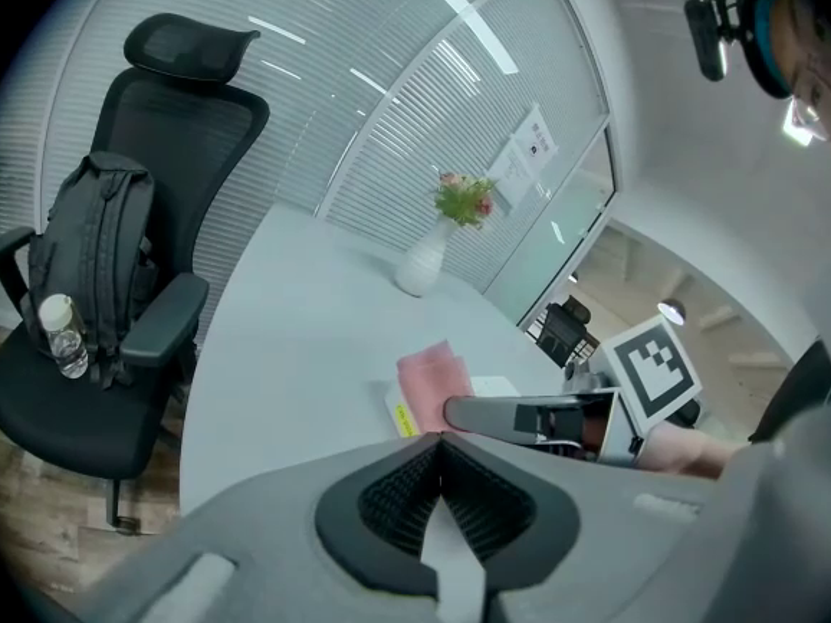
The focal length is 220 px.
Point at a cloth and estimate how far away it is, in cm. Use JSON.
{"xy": [433, 374], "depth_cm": 19.2}
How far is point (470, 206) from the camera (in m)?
0.432
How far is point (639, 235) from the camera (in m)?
1.697
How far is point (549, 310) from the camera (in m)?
1.967
